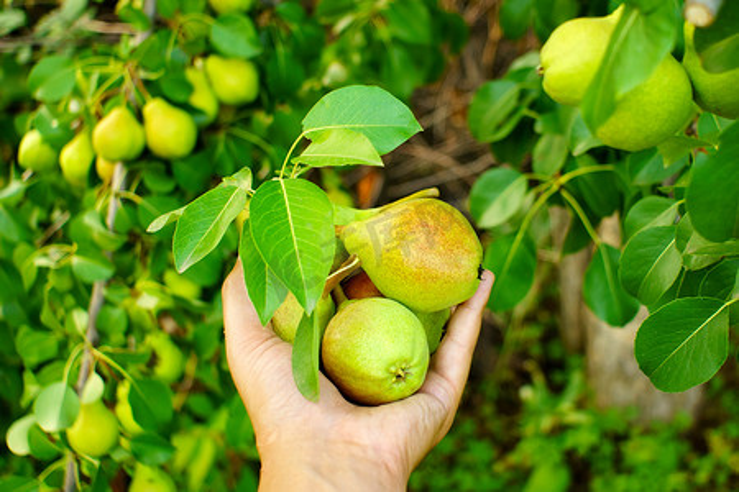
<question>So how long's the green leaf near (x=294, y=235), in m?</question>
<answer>around 0.069 metres</answer>
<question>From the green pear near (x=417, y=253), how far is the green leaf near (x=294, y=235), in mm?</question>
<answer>That's roughly 107 millimetres.</answer>
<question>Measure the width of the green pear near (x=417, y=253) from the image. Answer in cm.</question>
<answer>roughly 6.6 centimetres</answer>
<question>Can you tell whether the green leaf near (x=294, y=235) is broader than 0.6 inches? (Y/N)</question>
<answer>Y</answer>
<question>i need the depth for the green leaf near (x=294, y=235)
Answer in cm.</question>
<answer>Close to 47.5 centimetres.</answer>
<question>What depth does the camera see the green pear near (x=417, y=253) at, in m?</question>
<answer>Approximately 0.559 metres.</answer>
